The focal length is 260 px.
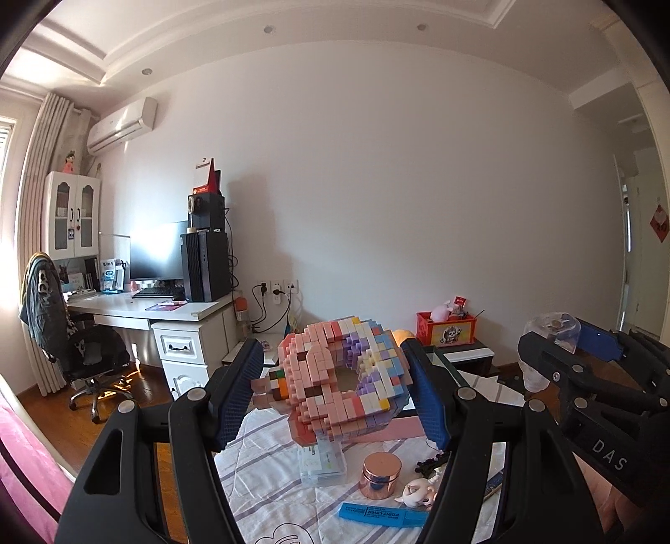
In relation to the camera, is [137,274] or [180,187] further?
[180,187]

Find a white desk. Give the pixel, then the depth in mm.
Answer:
[159, 316], 1042 mm

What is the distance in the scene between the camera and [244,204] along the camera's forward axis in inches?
59.75

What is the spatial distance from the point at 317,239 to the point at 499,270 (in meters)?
1.260

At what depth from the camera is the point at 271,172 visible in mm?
1495

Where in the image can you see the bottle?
(553, 335)

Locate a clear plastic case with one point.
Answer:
(323, 463)

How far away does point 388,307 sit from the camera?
1.548 metres

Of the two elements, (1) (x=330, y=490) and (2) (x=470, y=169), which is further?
(2) (x=470, y=169)

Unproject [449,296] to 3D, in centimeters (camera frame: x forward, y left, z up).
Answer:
(153.2, -77.3, -13.6)

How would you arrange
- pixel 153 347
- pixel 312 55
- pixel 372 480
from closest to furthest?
pixel 372 480 < pixel 312 55 < pixel 153 347

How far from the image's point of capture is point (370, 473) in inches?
8.79

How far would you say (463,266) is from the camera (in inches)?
59.46

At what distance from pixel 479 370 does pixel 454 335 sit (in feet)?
0.850

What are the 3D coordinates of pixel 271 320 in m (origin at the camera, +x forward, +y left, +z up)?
(1.560, 0.356, -0.282)

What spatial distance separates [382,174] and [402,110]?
0.515 m

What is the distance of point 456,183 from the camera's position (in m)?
1.462

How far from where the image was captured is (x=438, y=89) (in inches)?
54.70

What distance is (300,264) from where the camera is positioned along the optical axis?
154.1 cm

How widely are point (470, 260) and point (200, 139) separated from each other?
2032 mm
